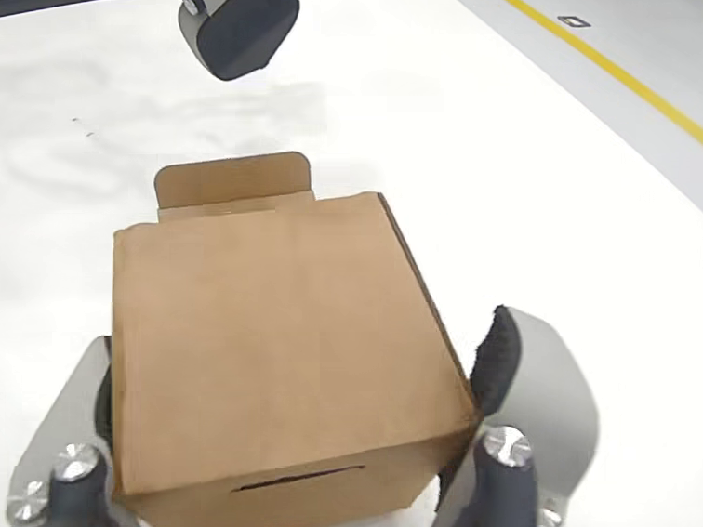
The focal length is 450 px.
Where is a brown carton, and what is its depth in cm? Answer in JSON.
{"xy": [288, 378], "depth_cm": 10.1}
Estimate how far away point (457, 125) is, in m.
0.298
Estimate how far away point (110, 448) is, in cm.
9.4
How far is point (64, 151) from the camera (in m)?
0.282
